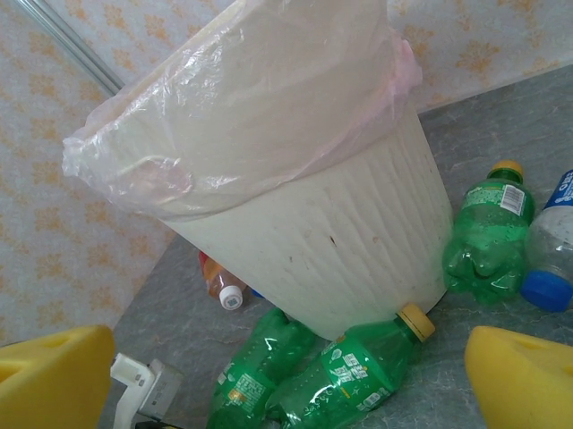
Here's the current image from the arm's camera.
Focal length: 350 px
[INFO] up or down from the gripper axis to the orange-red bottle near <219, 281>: down
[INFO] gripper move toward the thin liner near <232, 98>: left 29 mm, up 47 mm, forward 111 mm
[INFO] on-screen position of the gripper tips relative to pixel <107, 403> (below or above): above
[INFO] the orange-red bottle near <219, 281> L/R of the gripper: left
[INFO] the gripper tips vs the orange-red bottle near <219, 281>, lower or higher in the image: lower
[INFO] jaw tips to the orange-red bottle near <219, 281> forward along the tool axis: 332 mm
